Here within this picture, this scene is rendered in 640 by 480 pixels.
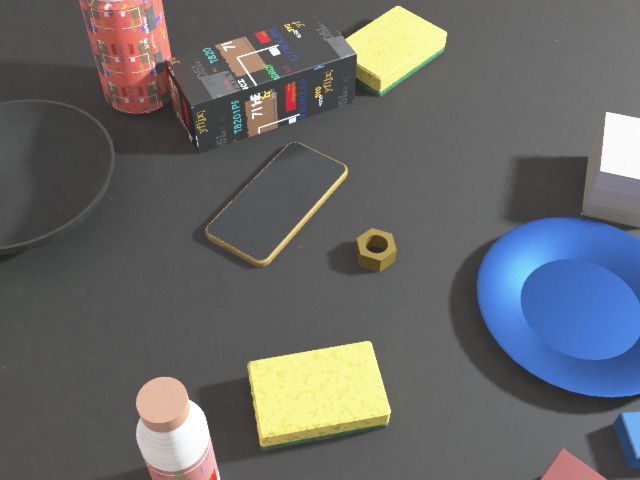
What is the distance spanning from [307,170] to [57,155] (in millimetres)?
244

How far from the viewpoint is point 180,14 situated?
35.86 inches

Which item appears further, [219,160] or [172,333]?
[219,160]

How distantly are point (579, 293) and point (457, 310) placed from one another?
0.107m

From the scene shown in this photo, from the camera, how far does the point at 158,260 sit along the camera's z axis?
2.245 ft

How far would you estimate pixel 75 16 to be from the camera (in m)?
0.906

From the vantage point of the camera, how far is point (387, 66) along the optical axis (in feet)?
2.673

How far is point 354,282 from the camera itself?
0.672m

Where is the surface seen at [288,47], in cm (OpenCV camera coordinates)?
(-3.2, -19.3, 77.2)

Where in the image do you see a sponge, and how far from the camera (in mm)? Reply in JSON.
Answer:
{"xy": [317, 395], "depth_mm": 576}

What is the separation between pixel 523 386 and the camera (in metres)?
0.611

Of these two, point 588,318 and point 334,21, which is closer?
point 588,318

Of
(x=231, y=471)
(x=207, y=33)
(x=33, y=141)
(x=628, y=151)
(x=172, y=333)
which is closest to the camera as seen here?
(x=231, y=471)

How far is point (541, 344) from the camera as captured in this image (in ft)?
2.059

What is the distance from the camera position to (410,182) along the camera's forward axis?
74.7cm

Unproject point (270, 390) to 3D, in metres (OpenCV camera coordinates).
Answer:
(-0.037, 0.113, 0.578)

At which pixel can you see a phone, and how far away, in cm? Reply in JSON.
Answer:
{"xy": [276, 204], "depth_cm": 71.6}

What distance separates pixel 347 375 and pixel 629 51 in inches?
21.37

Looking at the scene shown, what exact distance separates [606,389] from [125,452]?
368mm
